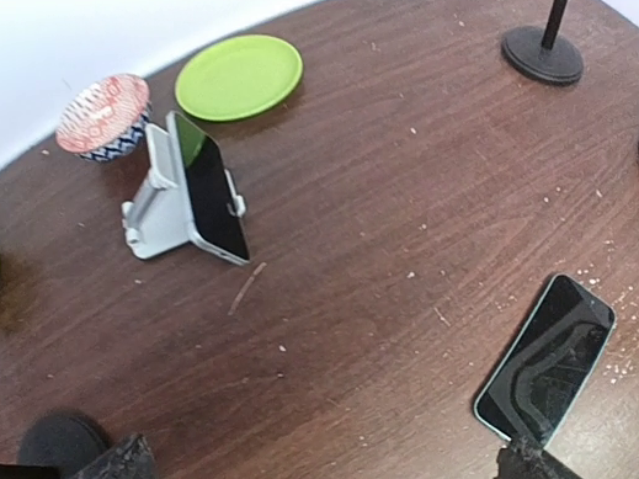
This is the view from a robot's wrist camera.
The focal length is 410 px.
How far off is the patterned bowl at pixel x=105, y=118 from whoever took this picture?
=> 445 mm
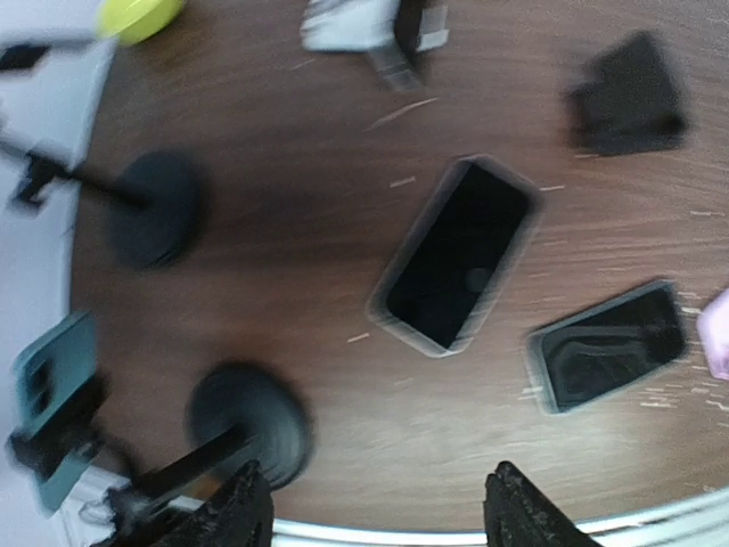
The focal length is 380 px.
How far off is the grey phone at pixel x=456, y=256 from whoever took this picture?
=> 282 mm
